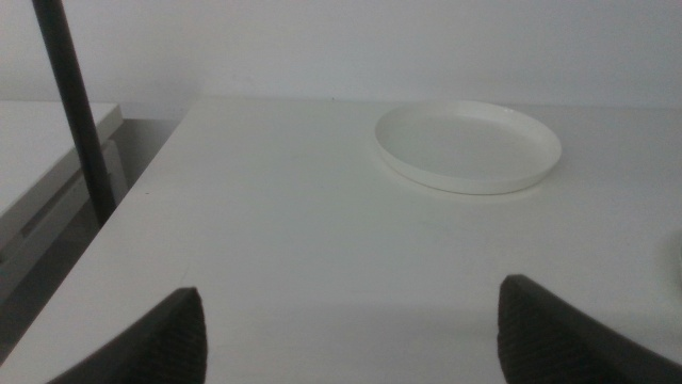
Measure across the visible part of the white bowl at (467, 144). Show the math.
Actual size ≈ 17.9 cm
Edge pixels: (380, 147), (561, 147)
Size in the image = 561 − 380 = 181 px
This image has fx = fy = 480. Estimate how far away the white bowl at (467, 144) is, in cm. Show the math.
Depth = focal length × actual size / size in the image = 480 × 17.9 / 181 = 47.5 cm
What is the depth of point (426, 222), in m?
0.401
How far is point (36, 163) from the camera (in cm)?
48.7
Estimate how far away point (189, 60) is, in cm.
60.8
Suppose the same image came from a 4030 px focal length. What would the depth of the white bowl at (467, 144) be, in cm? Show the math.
Depth = focal length × actual size / size in the image = 4030 × 17.9 / 181 = 398.5 cm
